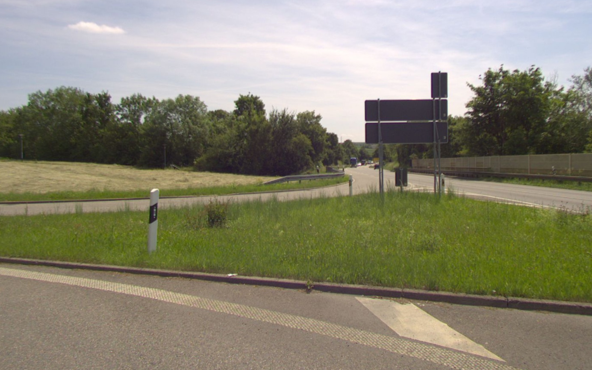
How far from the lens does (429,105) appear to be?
49.7 ft

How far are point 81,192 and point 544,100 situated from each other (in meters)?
38.6

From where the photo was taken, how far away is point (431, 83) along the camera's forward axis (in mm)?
15046

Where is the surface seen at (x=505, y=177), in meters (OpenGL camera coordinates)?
(17.32, 0.58, -34.85)

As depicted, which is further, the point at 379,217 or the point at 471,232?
the point at 379,217

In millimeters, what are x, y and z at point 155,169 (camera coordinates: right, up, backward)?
(-18286, 2040, -56113)

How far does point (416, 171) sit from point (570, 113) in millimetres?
24706

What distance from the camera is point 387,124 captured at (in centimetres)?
1512

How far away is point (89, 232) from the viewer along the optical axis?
8.93 m

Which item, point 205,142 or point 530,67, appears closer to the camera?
point 530,67

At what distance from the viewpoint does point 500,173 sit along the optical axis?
3775cm

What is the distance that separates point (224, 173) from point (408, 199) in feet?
129

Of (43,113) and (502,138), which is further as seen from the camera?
(43,113)

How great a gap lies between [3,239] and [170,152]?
51.2 meters

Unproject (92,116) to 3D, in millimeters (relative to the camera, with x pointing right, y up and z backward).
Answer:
(-30040, 9898, -63376)

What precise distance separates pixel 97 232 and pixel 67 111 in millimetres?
65605

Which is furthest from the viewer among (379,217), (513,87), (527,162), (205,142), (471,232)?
(205,142)

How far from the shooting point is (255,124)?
1950 inches

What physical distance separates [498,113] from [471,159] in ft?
19.3

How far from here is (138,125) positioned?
63.4 metres

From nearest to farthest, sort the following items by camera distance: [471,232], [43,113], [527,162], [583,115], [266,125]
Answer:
[471,232] → [527,162] → [583,115] → [266,125] → [43,113]

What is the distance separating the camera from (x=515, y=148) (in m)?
42.1

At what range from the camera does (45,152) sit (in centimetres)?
6856
